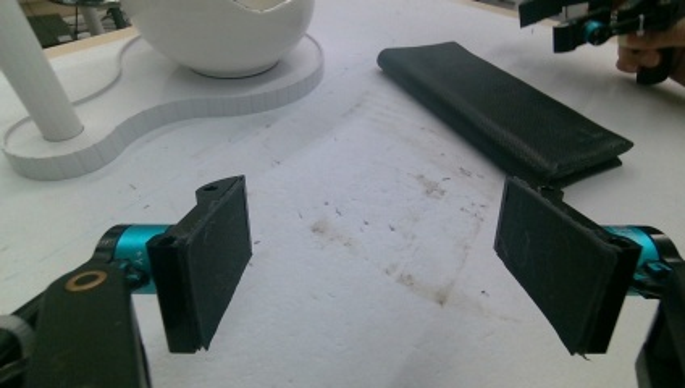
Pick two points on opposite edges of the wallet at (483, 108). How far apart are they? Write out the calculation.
Physical size ≈ 18.7 cm
Endpoints: (382, 52), (591, 169)
Size in pixels = √((591 - 382)² + (169 - 52)²) = 240 px
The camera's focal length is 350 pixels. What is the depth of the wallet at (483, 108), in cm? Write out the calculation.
Distance from the camera = focal length · physical size / size in pixels = 350 · 18.7 / 240 = 27.3 cm
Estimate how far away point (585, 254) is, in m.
0.072
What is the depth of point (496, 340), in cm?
14.8
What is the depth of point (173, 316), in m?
0.072
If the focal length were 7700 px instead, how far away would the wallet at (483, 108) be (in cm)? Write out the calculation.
Distance from the camera = focal length · physical size / size in pixels = 7700 · 18.7 / 240 = 600.0 cm
